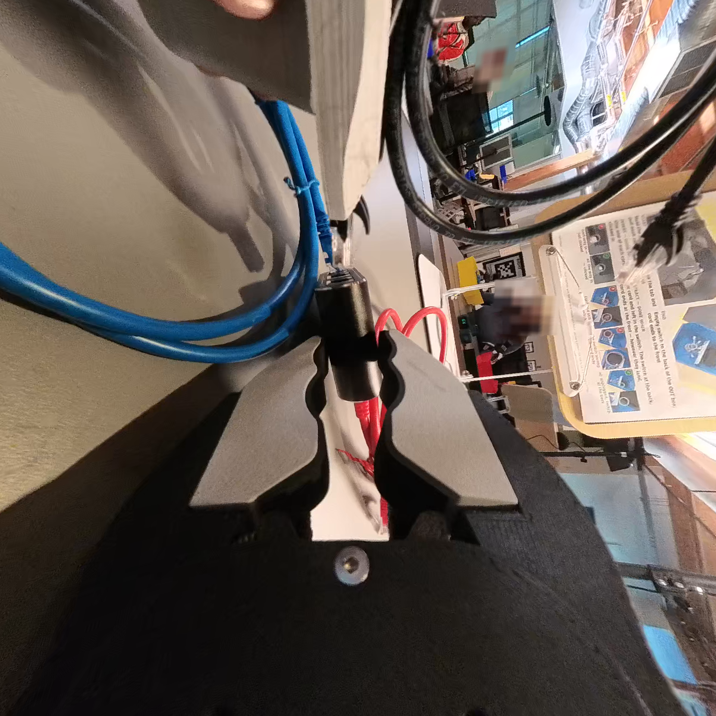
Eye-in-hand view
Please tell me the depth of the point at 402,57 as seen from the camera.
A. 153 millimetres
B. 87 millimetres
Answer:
B.
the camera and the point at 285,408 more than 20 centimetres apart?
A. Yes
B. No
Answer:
B.
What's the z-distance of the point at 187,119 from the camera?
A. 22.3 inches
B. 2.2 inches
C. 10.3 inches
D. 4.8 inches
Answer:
D.
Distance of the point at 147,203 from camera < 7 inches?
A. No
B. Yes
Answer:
B.
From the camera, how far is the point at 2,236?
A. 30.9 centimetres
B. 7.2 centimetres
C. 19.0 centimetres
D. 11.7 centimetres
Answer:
B.
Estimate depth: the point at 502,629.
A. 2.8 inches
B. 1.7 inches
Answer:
B.
